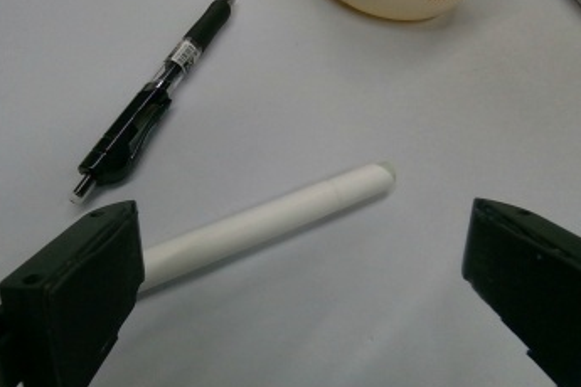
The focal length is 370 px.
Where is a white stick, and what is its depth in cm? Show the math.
Position in the image: (248, 229)
Edges: (257, 208), (270, 239)
Apparent size = sqrt((270 - 257)^2 + (239 - 208)^2) = 34 px
Actual size: about 1.2 cm
Distance = focal length * actual size / apparent size = 370 * 1.2 / 34 = 13.1 cm
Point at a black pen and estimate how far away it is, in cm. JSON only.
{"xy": [108, 162], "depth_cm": 13.8}
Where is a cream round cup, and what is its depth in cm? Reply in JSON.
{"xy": [420, 7], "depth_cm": 20.6}
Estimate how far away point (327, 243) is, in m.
0.141
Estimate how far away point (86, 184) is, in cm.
13.4
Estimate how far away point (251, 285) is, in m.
0.129
